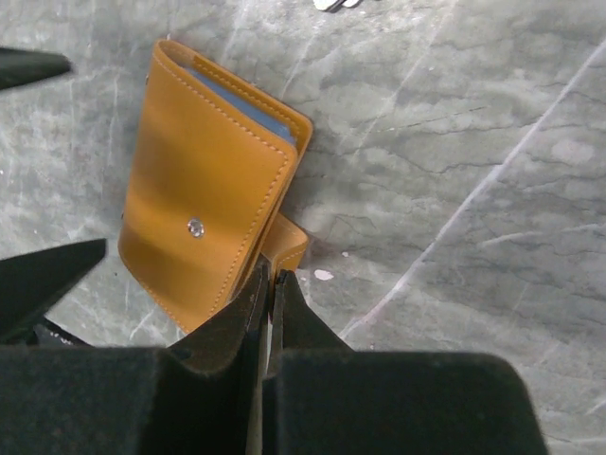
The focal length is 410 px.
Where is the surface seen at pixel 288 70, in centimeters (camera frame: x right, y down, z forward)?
(-0.6, -5.7, 14.9)

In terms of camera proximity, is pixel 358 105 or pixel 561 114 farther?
pixel 358 105

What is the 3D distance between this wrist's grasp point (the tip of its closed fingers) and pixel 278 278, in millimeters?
18

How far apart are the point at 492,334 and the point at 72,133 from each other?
0.733 ft

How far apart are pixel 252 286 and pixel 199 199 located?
0.184ft

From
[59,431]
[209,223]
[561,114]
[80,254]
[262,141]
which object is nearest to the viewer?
[59,431]

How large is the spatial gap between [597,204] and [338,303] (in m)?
0.099

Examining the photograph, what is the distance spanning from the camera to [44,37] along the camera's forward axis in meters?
0.201

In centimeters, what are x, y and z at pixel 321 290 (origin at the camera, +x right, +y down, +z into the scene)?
(0.8, 2.7, 18.0)

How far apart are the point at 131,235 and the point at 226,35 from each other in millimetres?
100

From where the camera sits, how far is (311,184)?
0.163 m

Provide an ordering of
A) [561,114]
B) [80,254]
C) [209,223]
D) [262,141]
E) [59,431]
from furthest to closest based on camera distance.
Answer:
[80,254]
[209,223]
[262,141]
[561,114]
[59,431]

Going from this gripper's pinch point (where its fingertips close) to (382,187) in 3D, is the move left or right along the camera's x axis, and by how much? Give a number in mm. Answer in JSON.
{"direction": "right", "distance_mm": 39}

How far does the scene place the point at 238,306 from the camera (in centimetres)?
10.4

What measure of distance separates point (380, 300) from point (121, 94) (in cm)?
15.1

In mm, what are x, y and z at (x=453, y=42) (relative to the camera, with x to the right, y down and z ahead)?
(45, -55, 123)

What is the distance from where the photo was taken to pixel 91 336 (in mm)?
290

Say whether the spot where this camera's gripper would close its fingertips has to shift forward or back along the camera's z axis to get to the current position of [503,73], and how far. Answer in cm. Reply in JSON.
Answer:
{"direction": "back", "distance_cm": 2.9}

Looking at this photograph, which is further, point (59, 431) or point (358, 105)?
point (358, 105)

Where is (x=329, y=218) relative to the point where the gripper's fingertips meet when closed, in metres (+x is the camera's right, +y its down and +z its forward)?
(0.021, -0.022, 0.016)

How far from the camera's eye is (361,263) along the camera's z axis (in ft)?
0.544

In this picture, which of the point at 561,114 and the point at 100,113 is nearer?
the point at 561,114

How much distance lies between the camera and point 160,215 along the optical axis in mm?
176

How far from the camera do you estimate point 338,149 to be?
152mm

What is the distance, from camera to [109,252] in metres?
0.242

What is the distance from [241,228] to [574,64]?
4.49 inches

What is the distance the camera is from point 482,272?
145 mm
